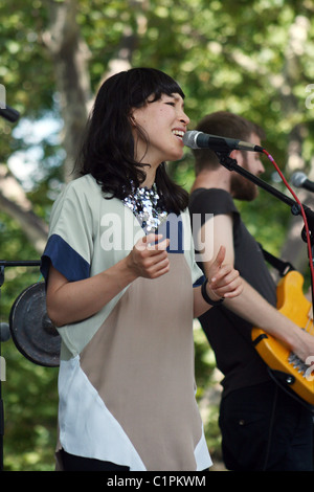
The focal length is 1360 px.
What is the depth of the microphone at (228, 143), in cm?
421.1
